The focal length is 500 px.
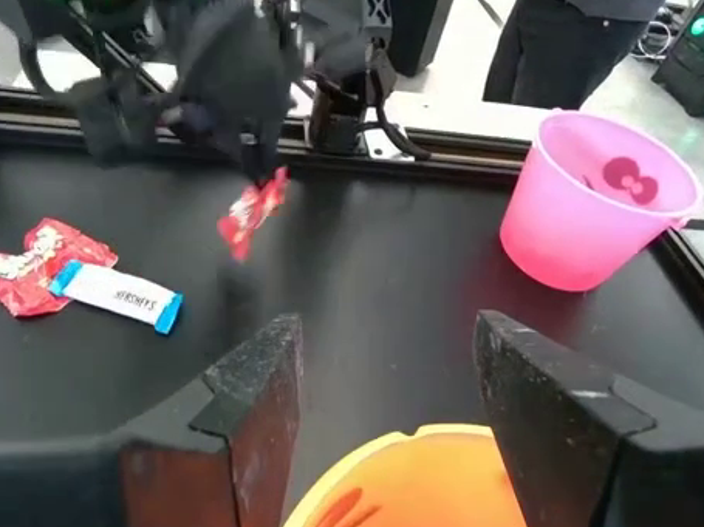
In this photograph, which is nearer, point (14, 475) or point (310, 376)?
point (14, 475)

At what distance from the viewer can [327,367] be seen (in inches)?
14.72

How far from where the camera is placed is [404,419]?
0.358 m

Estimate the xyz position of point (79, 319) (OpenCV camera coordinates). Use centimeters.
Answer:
(-19.7, 4.0, 35.9)

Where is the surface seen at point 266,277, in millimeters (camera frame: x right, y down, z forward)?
(-71, 11, 420)

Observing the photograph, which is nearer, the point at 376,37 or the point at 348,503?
the point at 348,503

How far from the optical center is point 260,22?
0.875ft

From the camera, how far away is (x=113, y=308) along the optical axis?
0.361 meters

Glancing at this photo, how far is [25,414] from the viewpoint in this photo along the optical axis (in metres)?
0.308

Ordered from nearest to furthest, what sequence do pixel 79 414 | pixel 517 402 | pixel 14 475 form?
pixel 14 475 < pixel 517 402 < pixel 79 414

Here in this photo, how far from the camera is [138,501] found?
0.038m

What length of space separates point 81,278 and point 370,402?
9.04 inches

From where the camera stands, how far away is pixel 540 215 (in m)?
0.443

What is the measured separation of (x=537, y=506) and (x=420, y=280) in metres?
0.372

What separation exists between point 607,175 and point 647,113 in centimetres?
281.5

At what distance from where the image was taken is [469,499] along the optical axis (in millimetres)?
240

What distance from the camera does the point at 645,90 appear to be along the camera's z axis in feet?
10.003

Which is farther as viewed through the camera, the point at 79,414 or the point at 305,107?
the point at 305,107

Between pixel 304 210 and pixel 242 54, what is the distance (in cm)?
22.8

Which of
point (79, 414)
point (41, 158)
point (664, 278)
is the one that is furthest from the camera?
point (664, 278)

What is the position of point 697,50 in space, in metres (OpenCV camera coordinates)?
(1.995, -1.236, 2.936)

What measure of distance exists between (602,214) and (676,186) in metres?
0.108

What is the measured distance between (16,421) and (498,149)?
536mm
